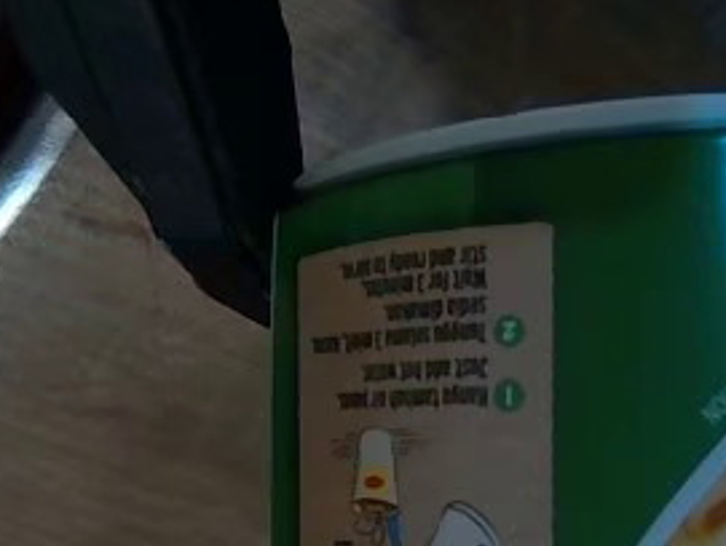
1. is the camera less than 5.3 inches away from the spot at pixel (381, 501)
(yes/no)
Yes
2. Where along the depth axis is the spot at pixel (186, 346), counting from the camera? Use a full sentence.
The spot at pixel (186, 346) has a depth from the camera of 9.1 inches.
3. Depth estimate for the spot at pixel (563, 212), please. Use a full sentence.
Looking through the camera, the spot at pixel (563, 212) is about 2.9 inches away.
4. Determine whether the spot at pixel (170, 135) is located at a distance greater than 5 inches from the camera. (yes/no)
No
5. Quick one: the spot at pixel (660, 397) nearer the lens than the spot at pixel (588, 28)? (yes/no)
Yes
6. Find the depth of the spot at pixel (499, 507). Use a full sentence.
The estimated depth of the spot at pixel (499, 507) from the camera is 2.8 inches.
